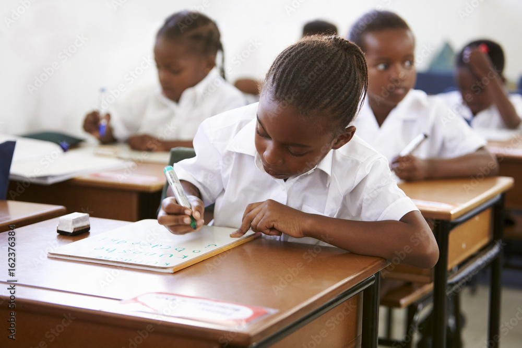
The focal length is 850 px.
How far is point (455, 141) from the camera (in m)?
2.07
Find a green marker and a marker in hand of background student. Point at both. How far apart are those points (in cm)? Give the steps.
Green marker: pixel (178, 191), depth ≈ 135.7 cm
Marker in hand of background student: pixel (407, 151), depth ≈ 190.0 cm
Gap in the image plane ≈ 46.7 cm
Depth gap = 190.0 - 135.7 = 54.3 cm
Straight-line distance = sqrt(gap in the image plane^2 + depth gap^2) = sqrt(46.7^2 + 54.3^2) = 71.6 cm
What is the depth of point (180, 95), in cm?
246.5
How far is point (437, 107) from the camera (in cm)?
209.3
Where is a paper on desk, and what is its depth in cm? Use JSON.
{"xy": [196, 308], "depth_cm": 107.7}
